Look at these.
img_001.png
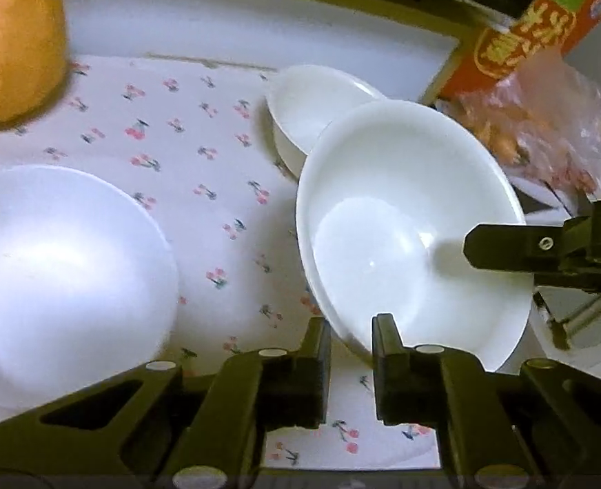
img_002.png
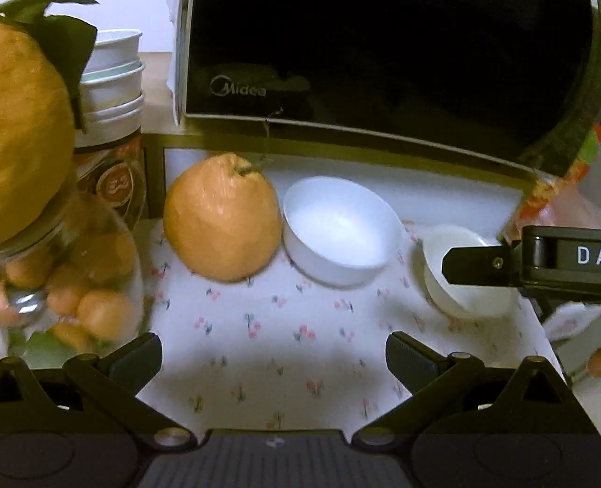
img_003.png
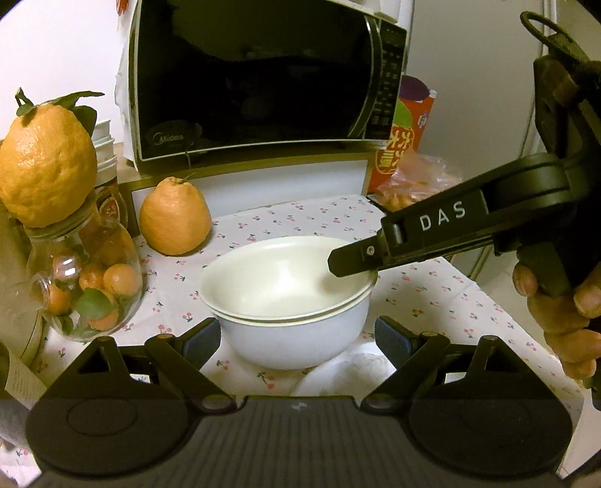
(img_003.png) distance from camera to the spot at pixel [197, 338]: 11.3 cm
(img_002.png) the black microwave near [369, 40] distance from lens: 20.8 cm
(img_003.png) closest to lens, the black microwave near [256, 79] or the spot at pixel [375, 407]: the spot at pixel [375, 407]
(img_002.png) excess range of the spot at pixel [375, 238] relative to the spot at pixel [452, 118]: 6.3 cm
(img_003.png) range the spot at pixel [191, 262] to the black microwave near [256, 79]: 25.1 cm
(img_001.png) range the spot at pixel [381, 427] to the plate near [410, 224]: 10.7 cm
